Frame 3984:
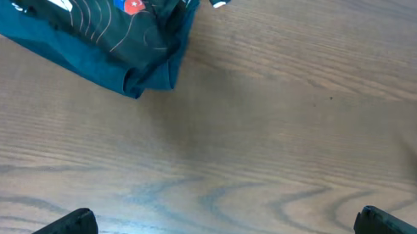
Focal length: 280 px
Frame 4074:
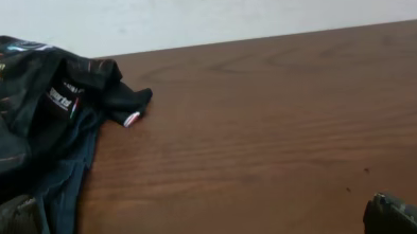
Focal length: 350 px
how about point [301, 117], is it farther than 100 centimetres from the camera no
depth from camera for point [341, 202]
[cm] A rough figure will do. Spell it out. thirty-two centimetres
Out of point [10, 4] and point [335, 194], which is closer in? point [335, 194]
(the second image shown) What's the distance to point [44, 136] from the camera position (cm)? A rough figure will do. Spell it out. twenty-nine centimetres
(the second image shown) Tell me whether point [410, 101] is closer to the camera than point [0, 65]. no
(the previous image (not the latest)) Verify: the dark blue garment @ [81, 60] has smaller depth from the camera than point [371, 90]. yes
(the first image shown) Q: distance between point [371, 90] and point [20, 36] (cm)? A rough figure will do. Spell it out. sixty centimetres
